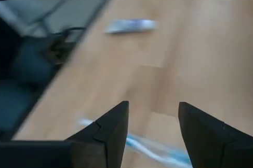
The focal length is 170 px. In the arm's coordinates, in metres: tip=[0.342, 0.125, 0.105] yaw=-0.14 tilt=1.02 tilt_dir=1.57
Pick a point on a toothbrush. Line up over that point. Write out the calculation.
Toothbrush: at (150, 150)
Where the gripper would land: (171, 151)
Gap right in the image ≈ -0.026 m
Gap up in the image ≈ 0.002 m
Image right, in the arm's axes = (cos(yaw), sin(yaw)) = (cos(-0.14), sin(-0.14)) = (0.990, -0.140)
Image up, in the arm's axes = (-sin(yaw), cos(yaw)) = (0.140, 0.990)
Move = gap right × image right + gap up × image up = -0.026 × (0.990, -0.140) + 0.002 × (0.140, 0.990) = (-0.025, 0.006) m
Goal = tip + move = (0.342, 0.125) + (-0.025, 0.006) = (0.317, 0.131) m
Length of the move = √((-0.025)² + 0.006²) = 0.026 m
Lined up already (within 0.02 m)? 0.026 ≥ 0.02, so no
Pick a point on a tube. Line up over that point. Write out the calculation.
Tube: at (131, 26)
Where the gripper would land: (171, 151)
Gap right in the image ≈ -0.054 m
Gap up in the image ≈ 0.232 m
Image right, in the arm's axes = (cos(yaw), sin(yaw)) = (cos(-0.14), sin(-0.14)) = (0.990, -0.140)
Image up, in the arm's axes = (-sin(yaw), cos(yaw)) = (0.140, 0.990)
Move = gap right × image right + gap up × image up = -0.054 × (0.990, -0.140) + 0.232 × (0.140, 0.990) = (-0.021, 0.237) m
Goal = tip + move = (0.342, 0.125) + (-0.021, 0.237) = (0.321, 0.362) m
Length of the move = √((-0.021)² + 0.237²) = 0.238 m
Lined up already (within 0.02 m)? 0.238 ≥ 0.02, so no
